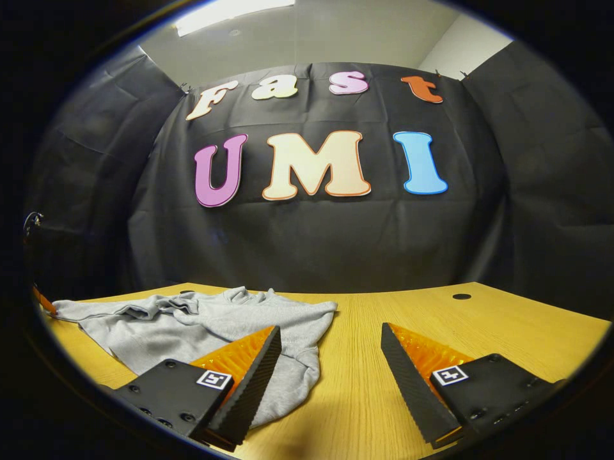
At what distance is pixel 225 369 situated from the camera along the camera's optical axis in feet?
0.246

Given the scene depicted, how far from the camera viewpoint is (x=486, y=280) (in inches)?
20.50

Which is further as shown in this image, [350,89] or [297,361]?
[350,89]

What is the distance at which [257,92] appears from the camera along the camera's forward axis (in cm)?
77.4

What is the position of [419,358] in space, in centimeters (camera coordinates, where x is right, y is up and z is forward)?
(5.6, -7.7, 7.5)

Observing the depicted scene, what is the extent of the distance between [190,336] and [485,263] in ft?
2.921

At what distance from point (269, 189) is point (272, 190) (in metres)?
0.013

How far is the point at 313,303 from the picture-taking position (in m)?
0.534

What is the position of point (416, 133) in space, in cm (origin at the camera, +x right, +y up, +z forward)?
(39.4, 42.1, 61.1)

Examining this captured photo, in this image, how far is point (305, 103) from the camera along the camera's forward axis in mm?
723

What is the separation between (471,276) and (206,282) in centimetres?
101.3

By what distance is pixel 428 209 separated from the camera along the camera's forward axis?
58.7cm

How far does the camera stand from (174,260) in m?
0.777

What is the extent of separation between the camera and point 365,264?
0.619 meters

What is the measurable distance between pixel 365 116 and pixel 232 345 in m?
0.850

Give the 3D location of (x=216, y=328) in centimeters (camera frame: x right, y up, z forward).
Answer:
(-16.0, -18.5, 28.8)

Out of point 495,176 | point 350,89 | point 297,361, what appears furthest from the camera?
point 350,89

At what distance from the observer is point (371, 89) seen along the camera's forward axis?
66.9 cm

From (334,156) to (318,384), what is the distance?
2.295ft

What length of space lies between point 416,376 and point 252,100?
1080 millimetres

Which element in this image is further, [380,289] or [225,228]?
[225,228]

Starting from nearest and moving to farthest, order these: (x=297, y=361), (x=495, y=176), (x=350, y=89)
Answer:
(x=297, y=361) → (x=495, y=176) → (x=350, y=89)
